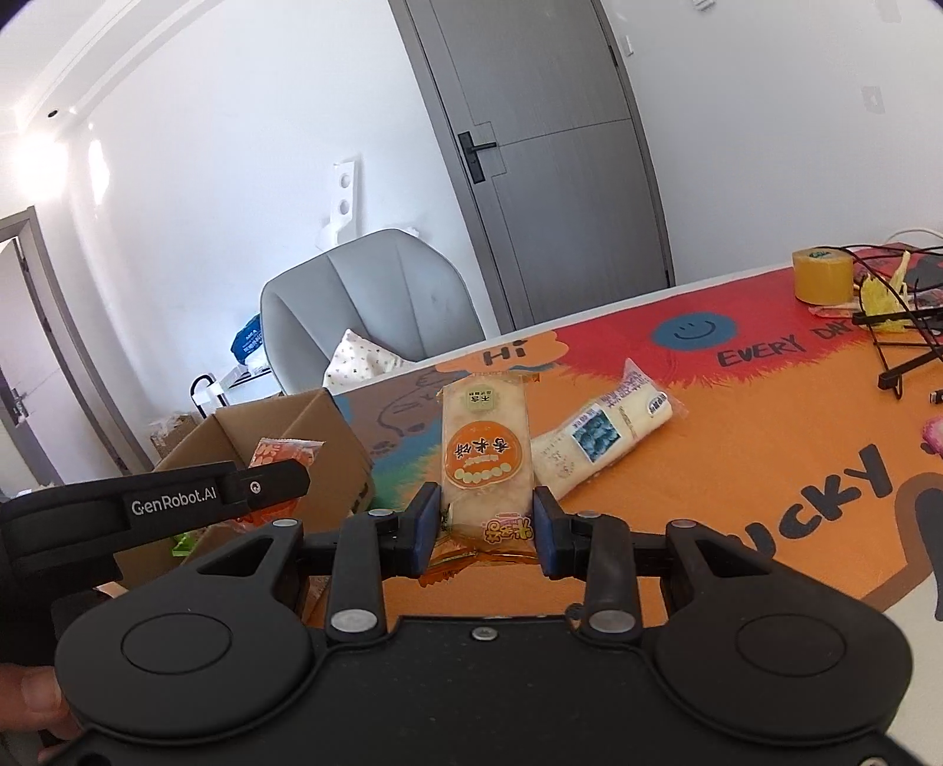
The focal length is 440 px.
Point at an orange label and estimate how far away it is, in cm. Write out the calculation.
Pixel: (482, 453)
Endpoints: (444, 457), (521, 449)
Size in pixels = sqrt((521 - 444)^2 + (457 - 449)^2) = 77 px
Real size: about 2.6 cm
Distance from the camera = focal length * real size / size in pixels = 440 * 2.6 / 77 = 14.9 cm
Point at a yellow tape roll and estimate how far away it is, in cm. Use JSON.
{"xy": [823, 272], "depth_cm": 35.7}
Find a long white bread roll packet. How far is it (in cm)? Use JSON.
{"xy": [607, 429], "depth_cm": 28.2}
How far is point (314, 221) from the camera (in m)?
1.75
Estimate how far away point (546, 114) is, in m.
1.56
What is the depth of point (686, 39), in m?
0.90
